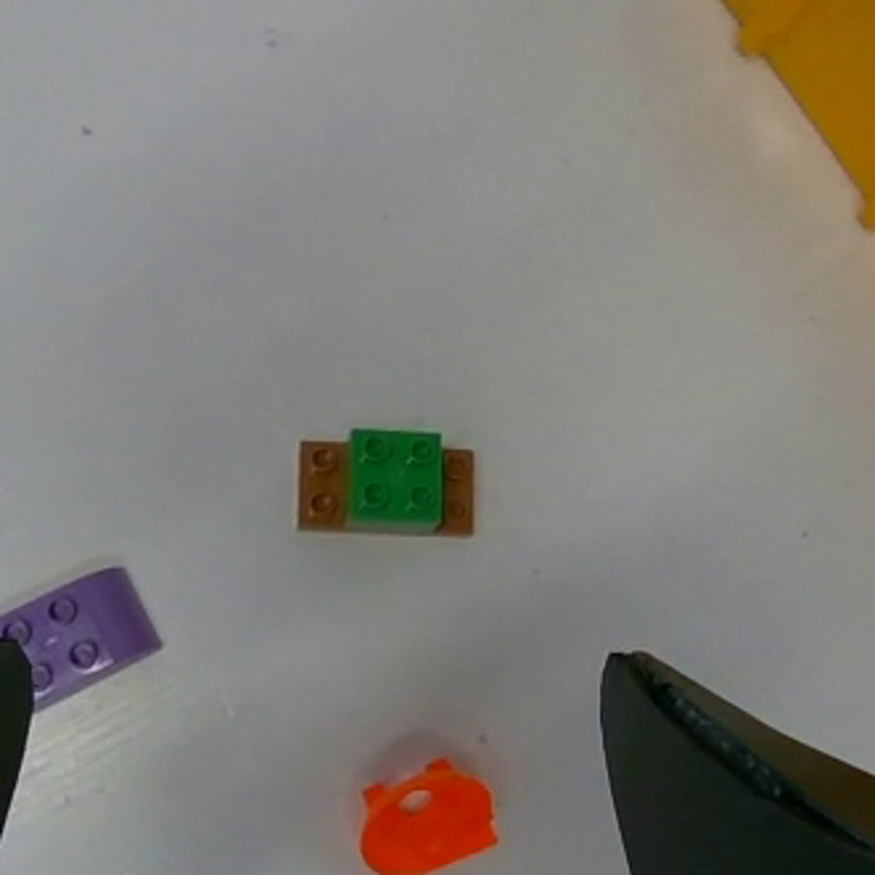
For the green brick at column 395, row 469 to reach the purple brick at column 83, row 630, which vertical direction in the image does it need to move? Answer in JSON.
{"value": "down"}
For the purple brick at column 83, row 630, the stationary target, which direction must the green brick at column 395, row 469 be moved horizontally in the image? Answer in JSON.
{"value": "left"}
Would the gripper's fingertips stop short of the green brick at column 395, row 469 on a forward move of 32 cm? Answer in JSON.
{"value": false}
